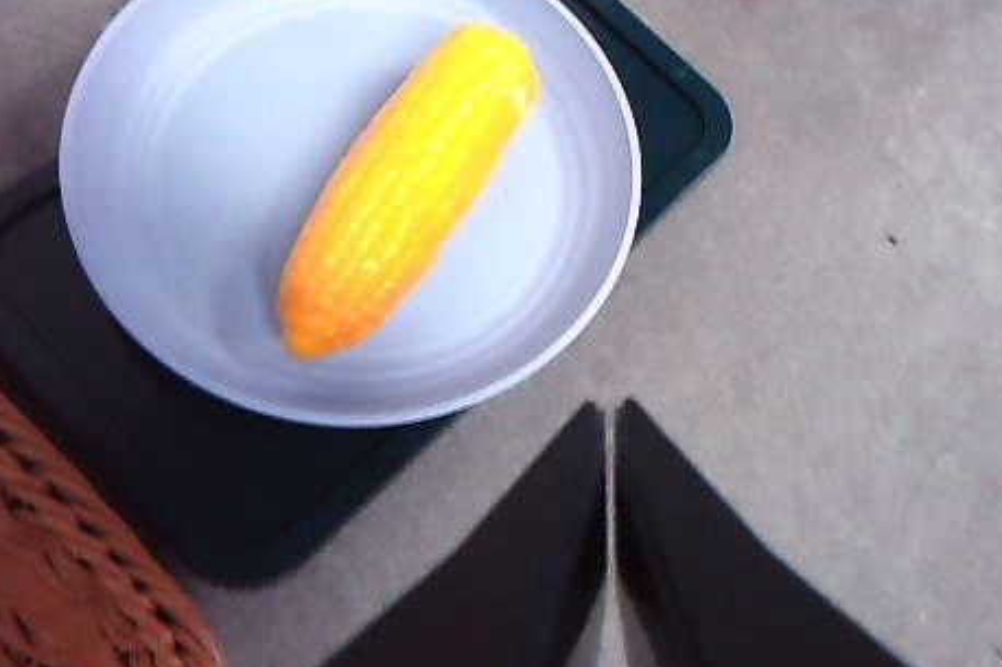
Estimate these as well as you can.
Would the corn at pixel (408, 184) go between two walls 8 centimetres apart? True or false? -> True.
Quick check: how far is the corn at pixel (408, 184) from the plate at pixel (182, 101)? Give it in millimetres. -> Roughly 98 millimetres.
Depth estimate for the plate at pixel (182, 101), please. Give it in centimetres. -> Roughly 37.0 centimetres.
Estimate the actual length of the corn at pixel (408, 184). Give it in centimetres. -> Roughly 14.2 centimetres.
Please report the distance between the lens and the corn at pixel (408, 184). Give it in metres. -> Roughly 0.342 metres.
